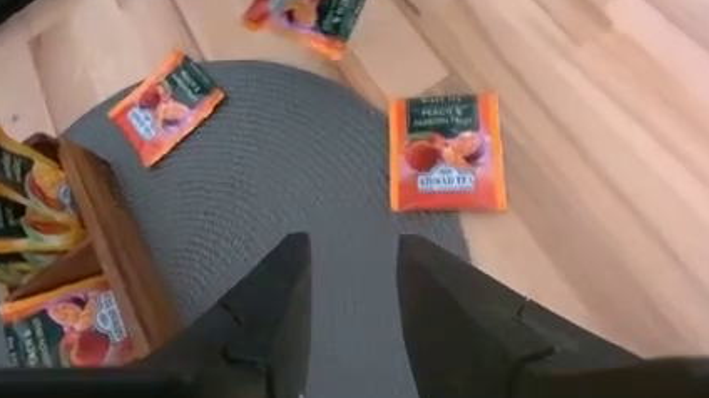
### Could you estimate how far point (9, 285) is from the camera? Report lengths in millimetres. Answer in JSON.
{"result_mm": 314}

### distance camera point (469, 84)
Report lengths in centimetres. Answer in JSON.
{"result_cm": 34.5}

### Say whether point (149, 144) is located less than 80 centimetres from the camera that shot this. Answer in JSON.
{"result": true}

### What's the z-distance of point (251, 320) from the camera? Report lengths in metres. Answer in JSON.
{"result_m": 0.068}

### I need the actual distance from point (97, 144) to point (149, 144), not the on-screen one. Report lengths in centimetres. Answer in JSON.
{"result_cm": 5.0}

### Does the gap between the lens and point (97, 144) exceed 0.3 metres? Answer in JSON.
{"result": true}

